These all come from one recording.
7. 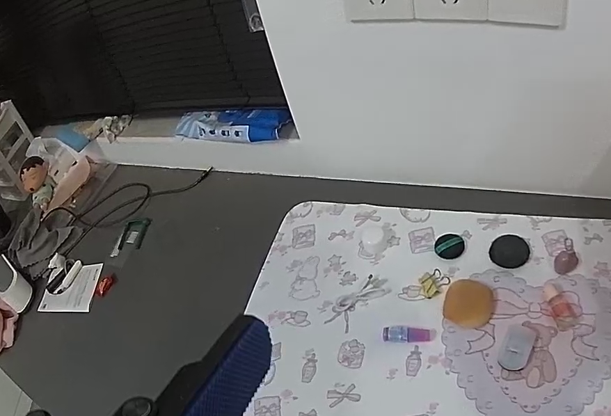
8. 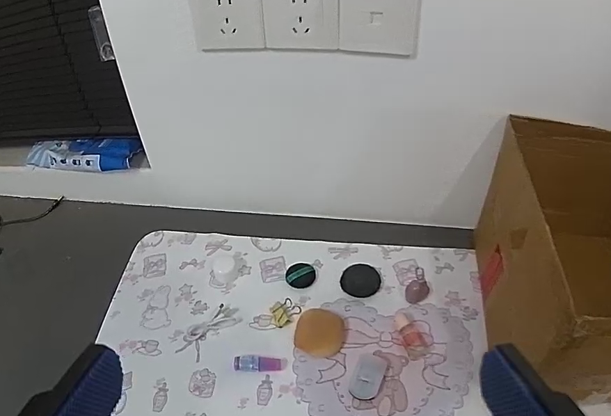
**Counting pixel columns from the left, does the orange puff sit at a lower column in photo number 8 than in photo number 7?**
Yes.

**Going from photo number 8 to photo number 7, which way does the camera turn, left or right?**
Left.

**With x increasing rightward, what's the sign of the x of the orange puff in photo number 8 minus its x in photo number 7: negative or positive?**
Negative.

